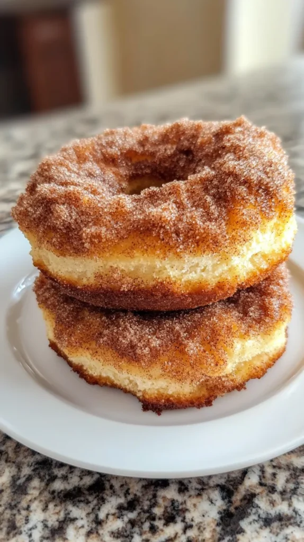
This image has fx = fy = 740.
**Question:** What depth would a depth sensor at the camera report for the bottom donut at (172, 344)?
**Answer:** The bottom donut at (172, 344) sits about 231 millimetres away.

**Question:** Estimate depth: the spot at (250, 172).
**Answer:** 231 millimetres, roughly.

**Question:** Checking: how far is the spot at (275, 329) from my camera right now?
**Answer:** It's about 241 millimetres away.

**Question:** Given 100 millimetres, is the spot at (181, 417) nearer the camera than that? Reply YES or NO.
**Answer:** NO.

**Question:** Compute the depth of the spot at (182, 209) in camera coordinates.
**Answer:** The camera is 224 millimetres from the spot at (182, 209).

